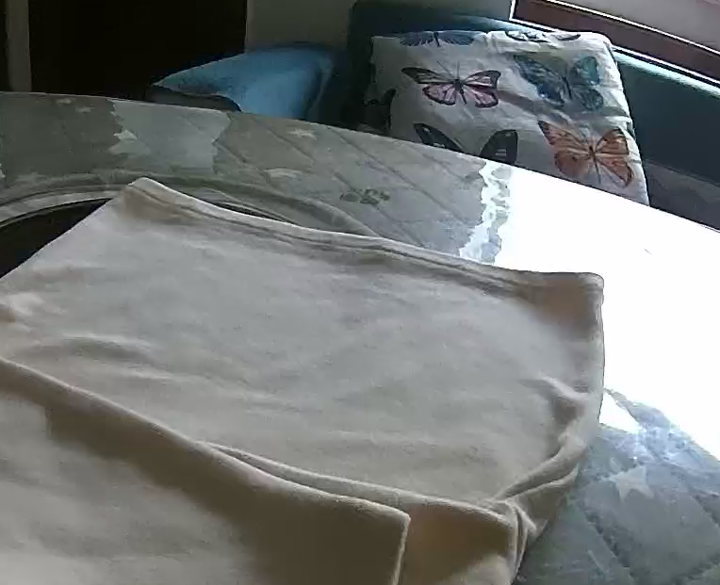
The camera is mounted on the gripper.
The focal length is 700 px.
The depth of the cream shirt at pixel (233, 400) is 10.0 inches.
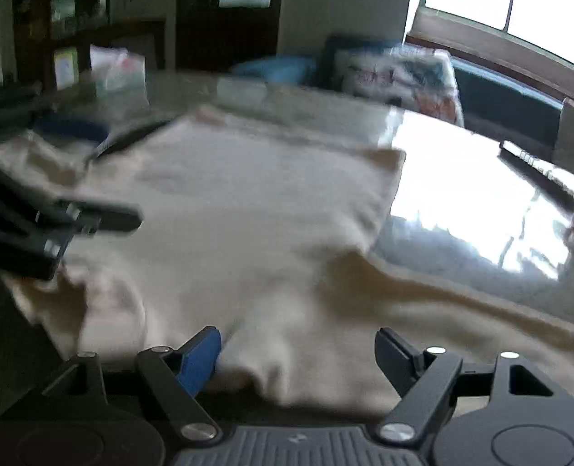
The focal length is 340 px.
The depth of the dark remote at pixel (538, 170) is 15.9 inches.
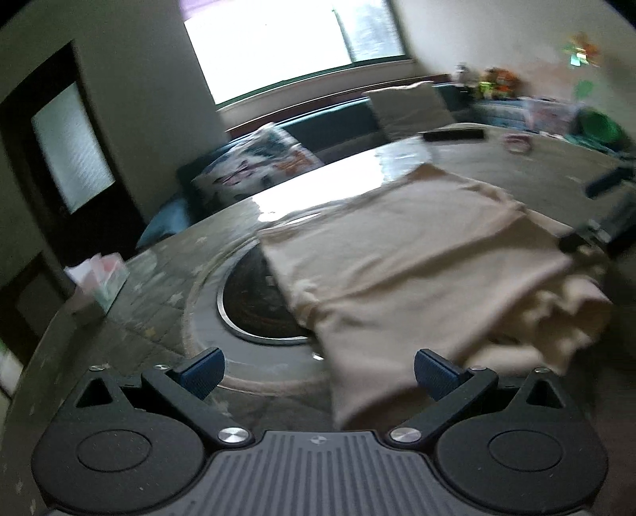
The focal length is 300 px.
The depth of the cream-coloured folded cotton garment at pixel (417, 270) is 8.9 inches.
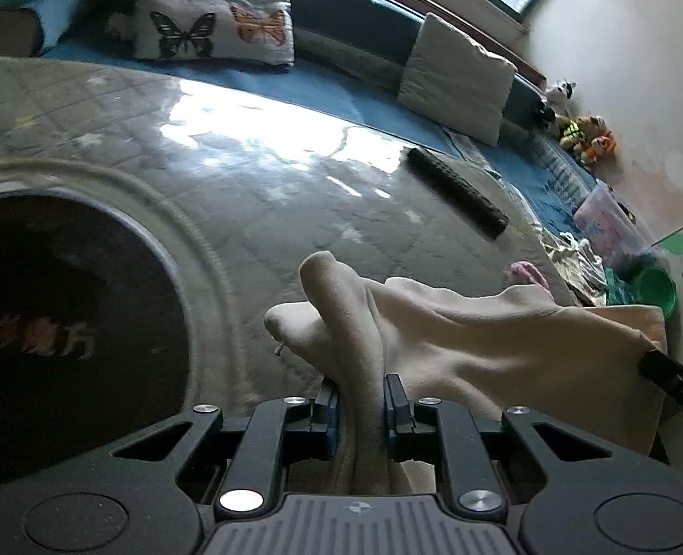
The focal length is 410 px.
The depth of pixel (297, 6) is 54.3 inches.
